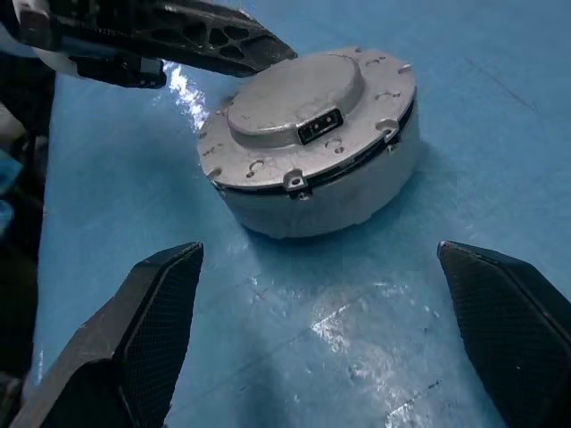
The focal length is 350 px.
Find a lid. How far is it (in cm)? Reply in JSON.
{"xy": [299, 97], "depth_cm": 12.2}
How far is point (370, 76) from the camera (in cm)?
12.8
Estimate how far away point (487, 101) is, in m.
0.156
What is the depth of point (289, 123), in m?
0.114
